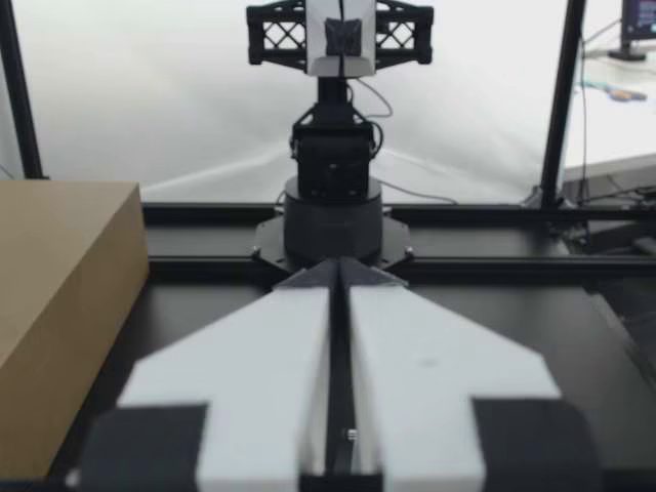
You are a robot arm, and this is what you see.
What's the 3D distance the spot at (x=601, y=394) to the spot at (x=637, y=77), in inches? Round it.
around 51 inches
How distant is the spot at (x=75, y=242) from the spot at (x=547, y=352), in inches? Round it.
around 18 inches
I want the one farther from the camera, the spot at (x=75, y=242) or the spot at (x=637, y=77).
the spot at (x=637, y=77)
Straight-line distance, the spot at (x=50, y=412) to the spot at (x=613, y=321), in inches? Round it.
around 22 inches
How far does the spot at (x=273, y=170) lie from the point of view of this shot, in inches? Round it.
around 42 inches
